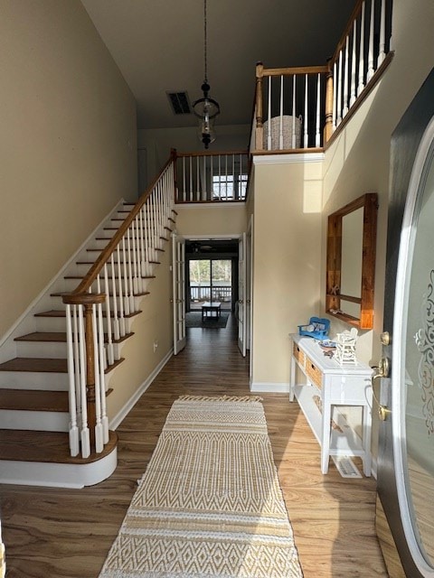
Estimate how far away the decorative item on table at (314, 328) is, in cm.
264.8
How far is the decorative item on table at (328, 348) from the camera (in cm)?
231.2
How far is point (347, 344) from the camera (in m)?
1.986
